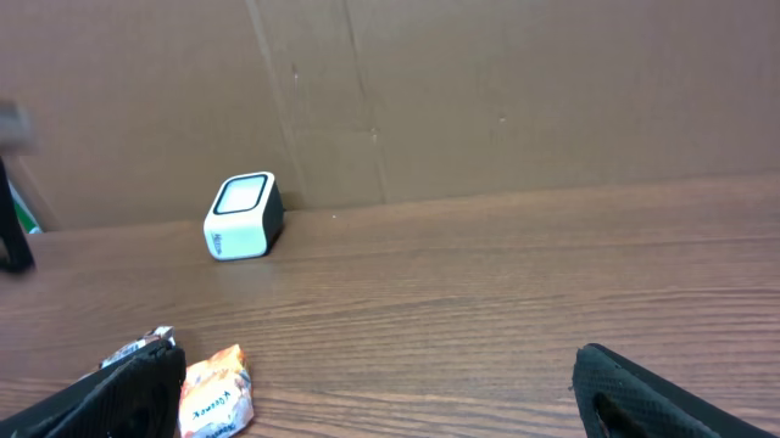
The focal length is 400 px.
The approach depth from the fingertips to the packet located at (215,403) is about 5.4 inches.
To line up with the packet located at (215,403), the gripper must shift left.
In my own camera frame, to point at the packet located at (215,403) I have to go down.
